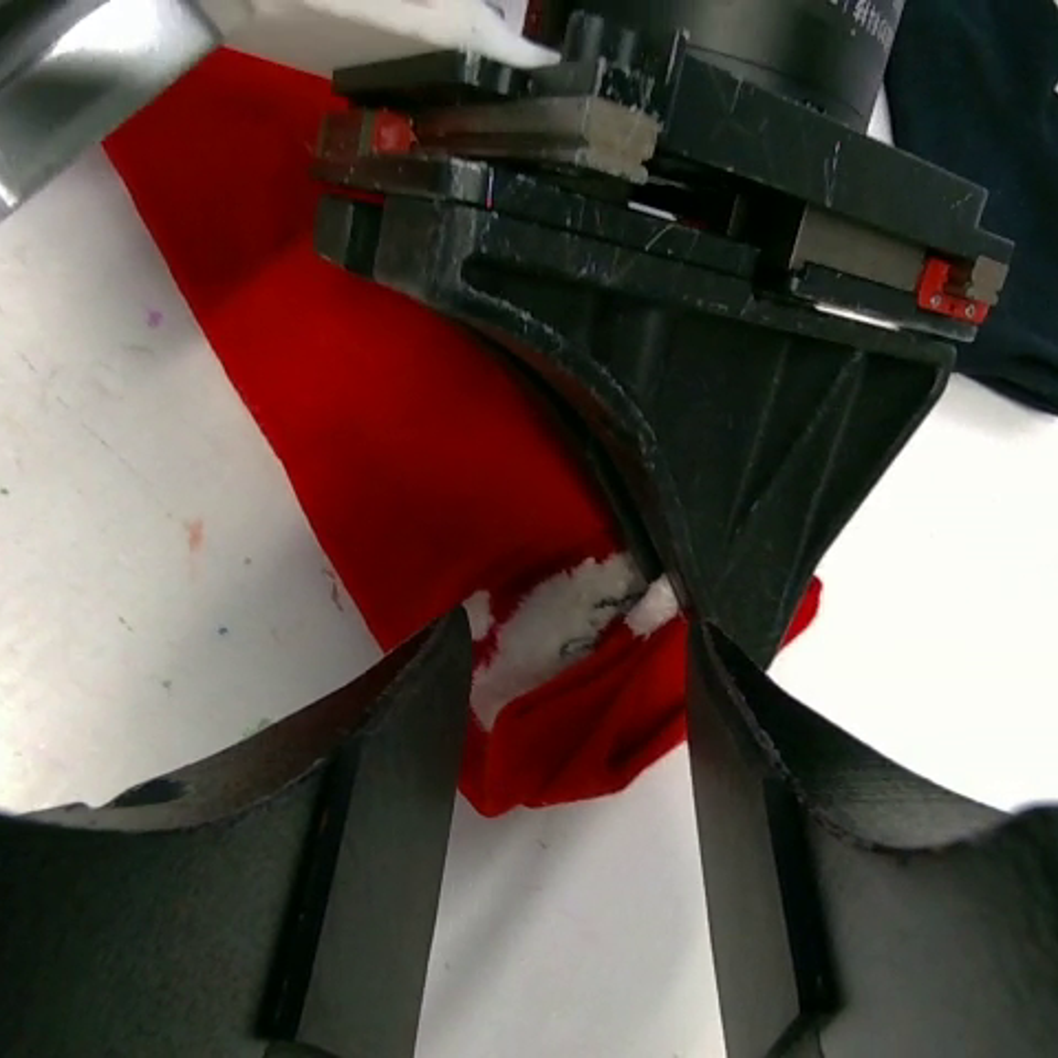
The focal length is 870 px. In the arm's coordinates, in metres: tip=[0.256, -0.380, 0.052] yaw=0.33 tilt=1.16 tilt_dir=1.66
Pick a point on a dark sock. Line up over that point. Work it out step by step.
Dark sock: at (977, 67)
Where the gripper would land: (494, 652)
Error right in the image ≈ 0.154 m
Error up in the image ≈ 0.199 m
Image right, in the arm's axes = (cos(yaw), sin(yaw)) = (cos(0.33), sin(0.33)) = (0.946, 0.324)
Image up, in the arm's axes = (-sin(yaw), cos(yaw)) = (-0.324, 0.946)
Move = error right × image right + error up × image up = 0.154 × (0.946, 0.324) + 0.199 × (-0.324, 0.946) = (0.081, 0.238) m
Goal = tip + move = (0.256, -0.380) + (0.081, 0.238) = (0.337, -0.142) m
Distance to move = √(0.081² + 0.238²) = 0.251 m
Lined up before moving (within 0.02 m)? 0.251 ≥ 0.02, so no
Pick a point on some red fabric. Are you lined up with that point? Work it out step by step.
Red fabric: at (444, 494)
Where the gripper would land: (494, 652)
Error right in the image ≈ -0.015 m
Error up in the image ≈ 0.031 m
Image right, in the arm's axes = (cos(yaw), sin(yaw)) = (cos(0.33), sin(0.33)) = (0.946, 0.324)
Image up, in the arm's axes = (-sin(yaw), cos(yaw)) = (-0.324, 0.946)
Move = error right × image right + error up × image up = -0.015 × (0.946, 0.324) + 0.031 × (-0.324, 0.946) = (-0.024, 0.024) m
Goal = tip + move = (0.256, -0.380) + (-0.024, 0.024) = (0.232, -0.356) m
Distance to move = √((-0.024)² + 0.024²) = 0.034 m
Lined up (within 0.02 m)? 0.034 ≥ 0.02, so no
